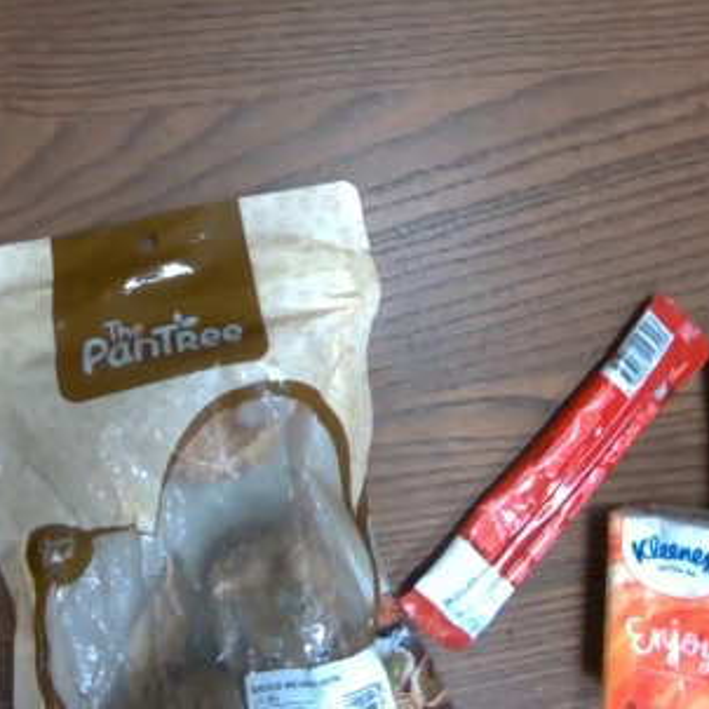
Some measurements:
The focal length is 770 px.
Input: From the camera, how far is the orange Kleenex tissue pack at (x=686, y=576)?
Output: 26.8 cm
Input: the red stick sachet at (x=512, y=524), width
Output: 3.0 cm
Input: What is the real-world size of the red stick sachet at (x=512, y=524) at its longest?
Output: 15.8 cm
